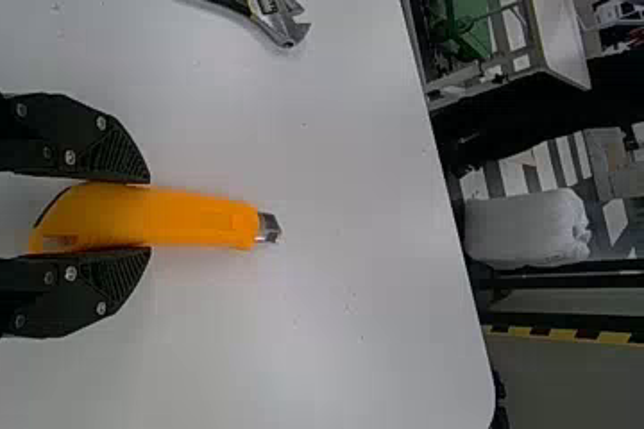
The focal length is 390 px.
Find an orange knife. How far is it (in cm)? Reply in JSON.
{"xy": [194, 217], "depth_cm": 21.1}
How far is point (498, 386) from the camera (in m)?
2.067
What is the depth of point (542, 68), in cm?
97.9
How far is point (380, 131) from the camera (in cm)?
38.2
